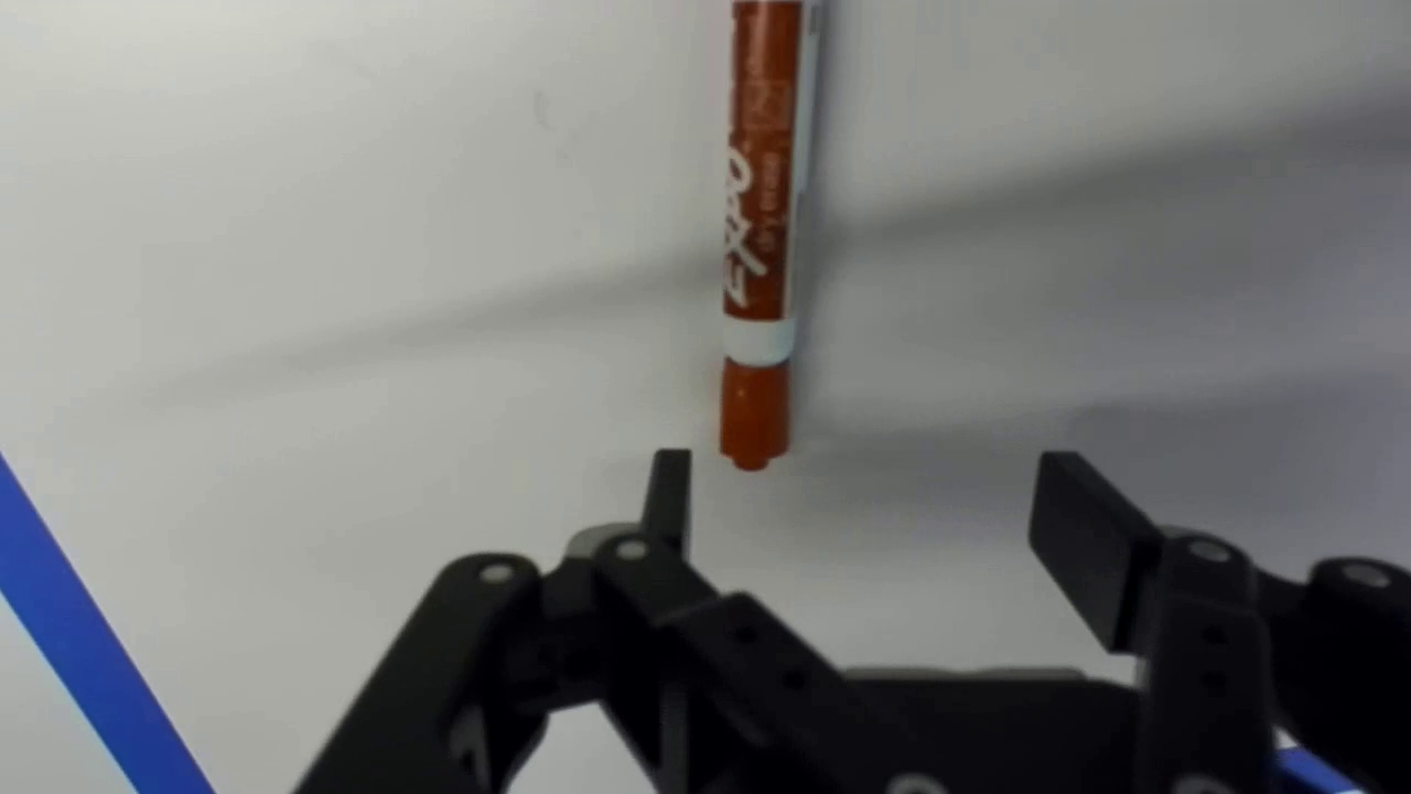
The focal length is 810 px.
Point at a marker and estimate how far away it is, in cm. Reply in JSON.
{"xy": [756, 290], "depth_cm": 17.4}
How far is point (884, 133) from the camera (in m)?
0.180
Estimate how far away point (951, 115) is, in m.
0.178
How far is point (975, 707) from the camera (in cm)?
9.1
